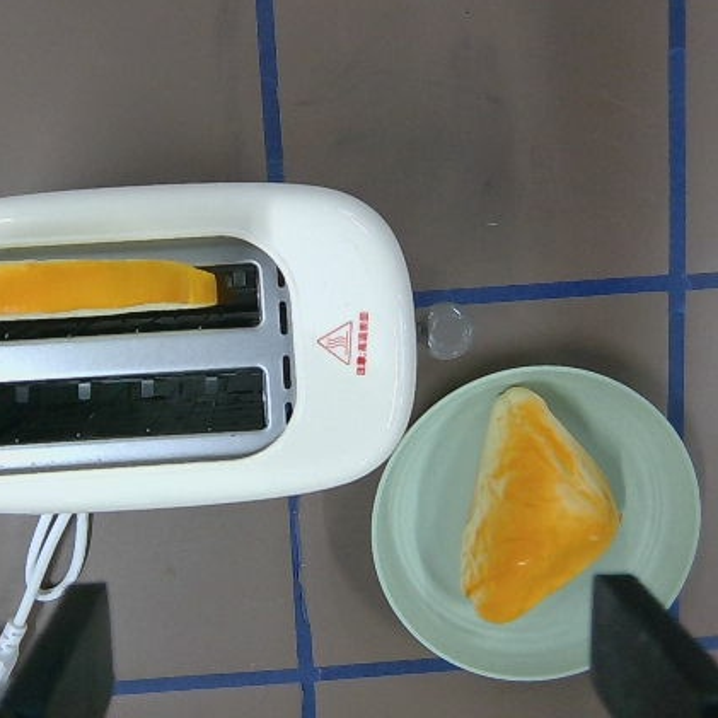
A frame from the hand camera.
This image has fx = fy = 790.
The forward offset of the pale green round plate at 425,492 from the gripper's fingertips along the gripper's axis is 32.2 centimeters.
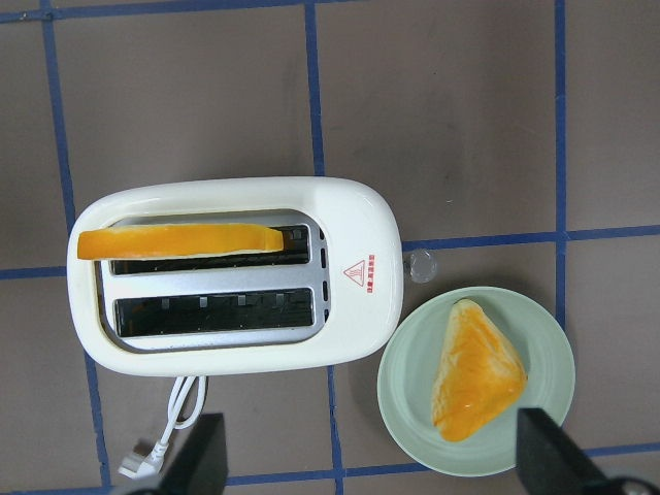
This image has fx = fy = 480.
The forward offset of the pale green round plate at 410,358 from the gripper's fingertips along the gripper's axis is 32.3 centimeters.
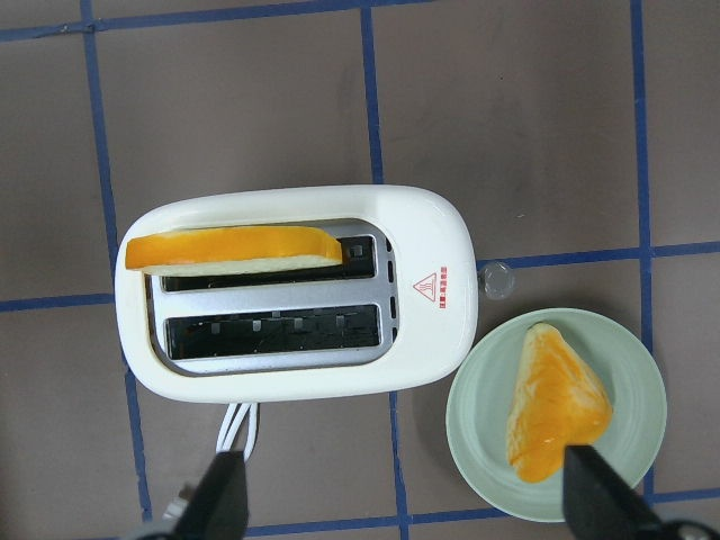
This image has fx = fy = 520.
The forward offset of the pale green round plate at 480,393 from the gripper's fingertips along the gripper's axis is 31.7 centimeters.
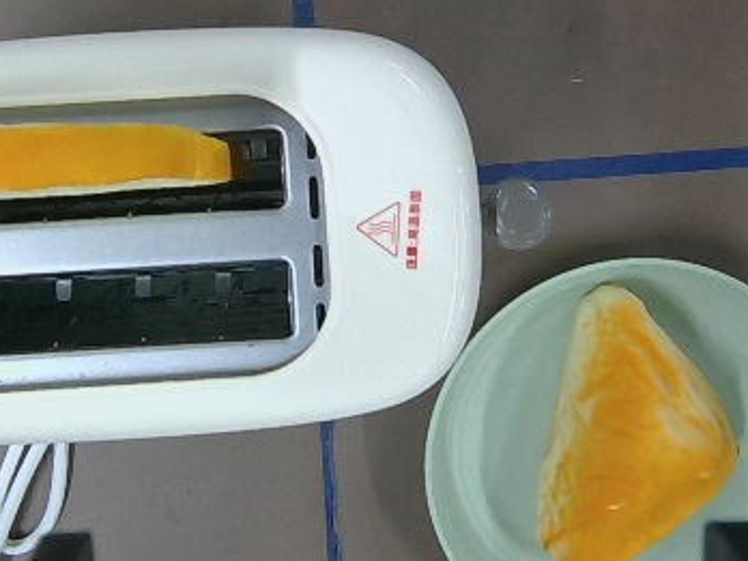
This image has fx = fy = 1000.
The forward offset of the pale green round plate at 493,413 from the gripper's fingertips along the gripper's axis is 32.3 centimeters.
